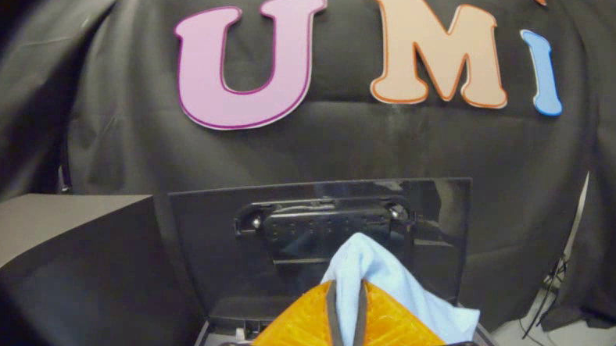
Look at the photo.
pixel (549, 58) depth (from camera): 15.1 inches.
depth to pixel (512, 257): 18.4 inches.
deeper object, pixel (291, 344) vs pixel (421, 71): Pixel (421, 71).
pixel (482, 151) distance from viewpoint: 16.7 inches.
